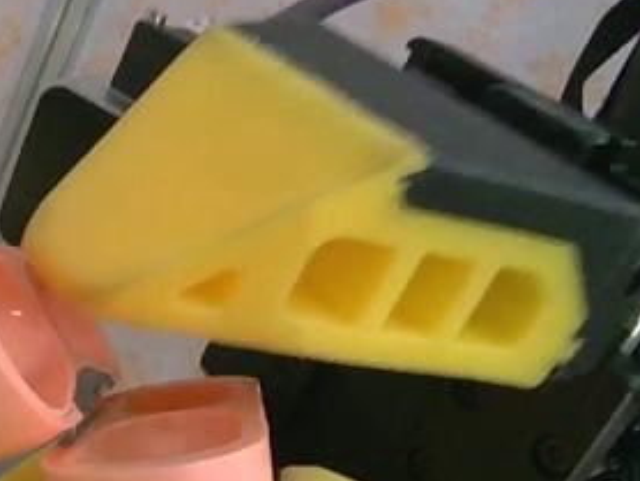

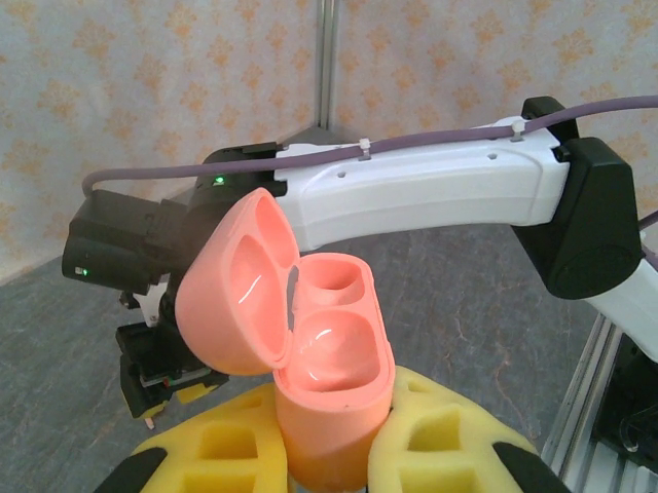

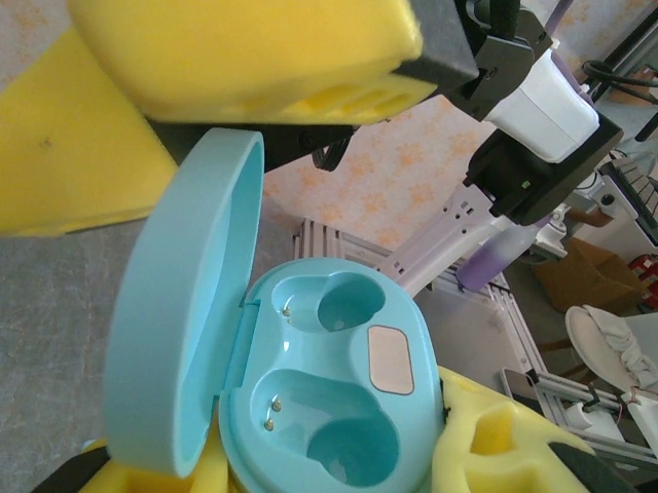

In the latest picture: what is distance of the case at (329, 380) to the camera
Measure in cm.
7.1cm
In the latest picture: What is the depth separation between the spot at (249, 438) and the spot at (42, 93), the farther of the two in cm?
3.6cm
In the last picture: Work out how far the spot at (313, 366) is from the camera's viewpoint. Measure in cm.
7.3cm
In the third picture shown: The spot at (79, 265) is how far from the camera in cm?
52.9cm
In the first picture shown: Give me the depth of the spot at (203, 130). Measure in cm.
9.5cm
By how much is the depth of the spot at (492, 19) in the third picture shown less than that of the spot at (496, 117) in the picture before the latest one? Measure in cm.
56.3cm
